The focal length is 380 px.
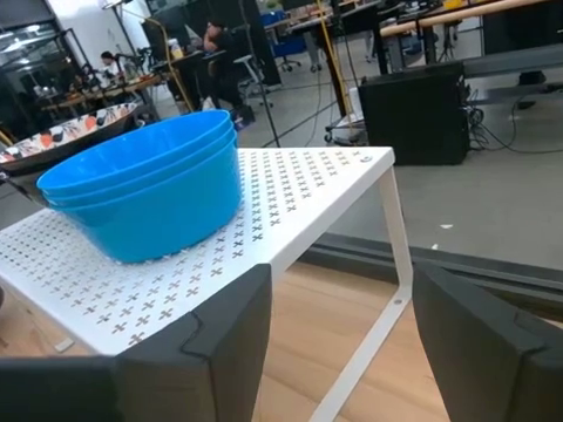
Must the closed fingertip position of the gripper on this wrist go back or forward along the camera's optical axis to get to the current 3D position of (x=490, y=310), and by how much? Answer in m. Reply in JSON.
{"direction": "back", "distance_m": 0.036}

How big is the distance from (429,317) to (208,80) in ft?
16.21

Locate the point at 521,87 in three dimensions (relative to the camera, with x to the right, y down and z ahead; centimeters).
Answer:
(162.5, -83.9, 245.1)

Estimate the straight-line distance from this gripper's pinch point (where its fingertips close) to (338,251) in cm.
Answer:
33.5

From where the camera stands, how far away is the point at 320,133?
12.384ft

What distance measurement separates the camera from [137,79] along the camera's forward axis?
5061mm

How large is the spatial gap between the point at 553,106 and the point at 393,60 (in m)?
1.31

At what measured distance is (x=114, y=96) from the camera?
519.2cm

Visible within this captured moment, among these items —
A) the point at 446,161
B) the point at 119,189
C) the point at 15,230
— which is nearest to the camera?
the point at 119,189

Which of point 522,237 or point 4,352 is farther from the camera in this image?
point 522,237

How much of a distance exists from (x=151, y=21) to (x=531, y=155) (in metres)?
4.23

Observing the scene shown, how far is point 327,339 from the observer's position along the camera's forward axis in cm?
33.4

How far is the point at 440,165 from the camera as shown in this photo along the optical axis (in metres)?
2.55

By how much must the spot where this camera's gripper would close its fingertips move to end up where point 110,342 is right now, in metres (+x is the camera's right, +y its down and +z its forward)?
(-0.095, 0.040, 0.067)

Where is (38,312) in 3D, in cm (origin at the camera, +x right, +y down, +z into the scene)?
(-14.5, 6.1, 23.7)

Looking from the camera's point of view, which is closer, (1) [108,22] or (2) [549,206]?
(2) [549,206]

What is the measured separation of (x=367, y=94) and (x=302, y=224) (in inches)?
98.18

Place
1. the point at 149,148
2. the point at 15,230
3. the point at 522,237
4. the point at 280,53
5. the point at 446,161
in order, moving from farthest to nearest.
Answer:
the point at 280,53, the point at 446,161, the point at 522,237, the point at 15,230, the point at 149,148

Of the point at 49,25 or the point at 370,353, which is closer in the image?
the point at 370,353

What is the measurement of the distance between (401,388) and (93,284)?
216mm

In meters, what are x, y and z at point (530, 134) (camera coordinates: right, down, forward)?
(1.751, -0.540, 2.537)

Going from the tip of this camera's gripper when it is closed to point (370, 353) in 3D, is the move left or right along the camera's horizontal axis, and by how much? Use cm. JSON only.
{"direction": "right", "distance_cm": 5.3}

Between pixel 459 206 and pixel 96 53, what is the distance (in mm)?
4979

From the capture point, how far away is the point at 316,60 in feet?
24.04

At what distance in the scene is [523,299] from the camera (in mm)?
287

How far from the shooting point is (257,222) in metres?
0.24

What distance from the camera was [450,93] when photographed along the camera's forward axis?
227.1 cm
